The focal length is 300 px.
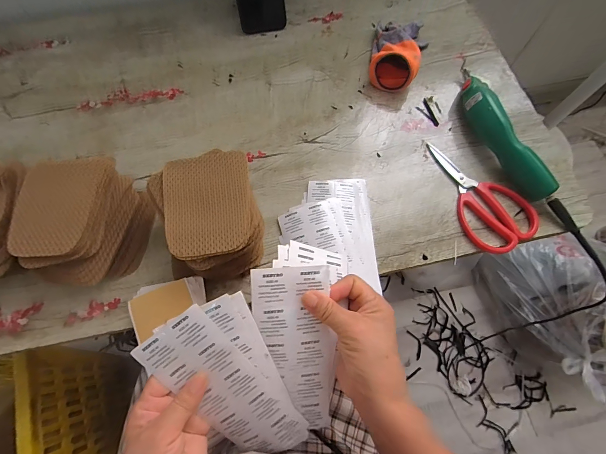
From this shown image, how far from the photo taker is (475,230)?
42.5cm

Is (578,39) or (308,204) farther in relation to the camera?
(578,39)

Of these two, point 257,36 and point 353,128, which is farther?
point 257,36

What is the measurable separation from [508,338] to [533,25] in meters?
0.917

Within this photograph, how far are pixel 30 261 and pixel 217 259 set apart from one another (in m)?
0.211

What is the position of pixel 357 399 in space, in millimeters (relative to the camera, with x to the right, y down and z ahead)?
(48, 150, 265)

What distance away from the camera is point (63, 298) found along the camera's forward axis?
388mm

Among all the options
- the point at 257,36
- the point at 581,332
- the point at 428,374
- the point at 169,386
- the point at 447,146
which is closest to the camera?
the point at 169,386

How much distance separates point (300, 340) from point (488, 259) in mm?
809

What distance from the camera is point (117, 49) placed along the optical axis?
0.552m

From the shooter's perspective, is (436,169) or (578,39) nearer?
(436,169)

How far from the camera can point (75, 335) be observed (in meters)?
0.369

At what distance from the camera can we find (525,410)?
0.803 meters

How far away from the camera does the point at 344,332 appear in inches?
10.45

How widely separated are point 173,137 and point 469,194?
457 millimetres

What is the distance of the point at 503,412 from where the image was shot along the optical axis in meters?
0.802

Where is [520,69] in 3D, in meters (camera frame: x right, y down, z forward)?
(0.705, -0.513, 0.987)

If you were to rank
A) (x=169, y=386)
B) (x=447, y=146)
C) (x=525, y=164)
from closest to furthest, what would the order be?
(x=169, y=386) → (x=525, y=164) → (x=447, y=146)

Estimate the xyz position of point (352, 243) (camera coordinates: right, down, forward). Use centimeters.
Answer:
(6.6, 2.2, 40.3)

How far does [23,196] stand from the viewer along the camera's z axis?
14.20 inches

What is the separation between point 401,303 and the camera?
0.921 metres

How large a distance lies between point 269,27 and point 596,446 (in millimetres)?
1258

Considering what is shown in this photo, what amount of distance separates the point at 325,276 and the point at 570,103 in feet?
3.362
